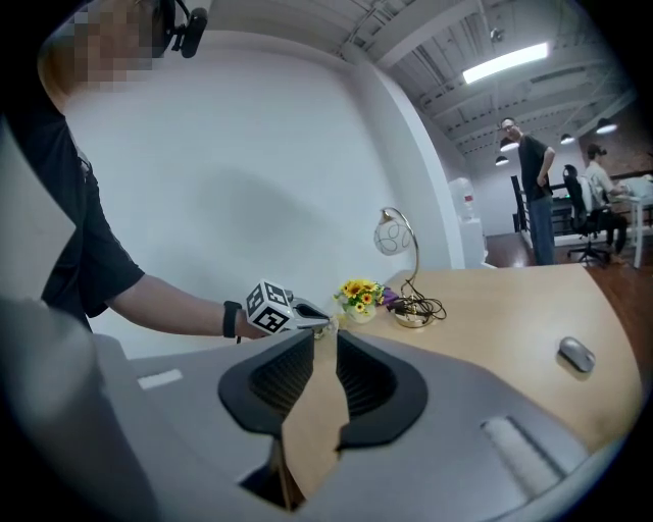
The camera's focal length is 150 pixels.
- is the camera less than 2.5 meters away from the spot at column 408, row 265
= Yes
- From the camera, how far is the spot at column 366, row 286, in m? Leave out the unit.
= 0.570
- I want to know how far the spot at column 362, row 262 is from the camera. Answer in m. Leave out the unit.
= 0.806
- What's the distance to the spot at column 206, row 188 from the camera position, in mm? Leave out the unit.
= 448
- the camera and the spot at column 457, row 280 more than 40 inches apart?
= No
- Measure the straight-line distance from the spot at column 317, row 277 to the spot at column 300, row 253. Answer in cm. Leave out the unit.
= 13.0
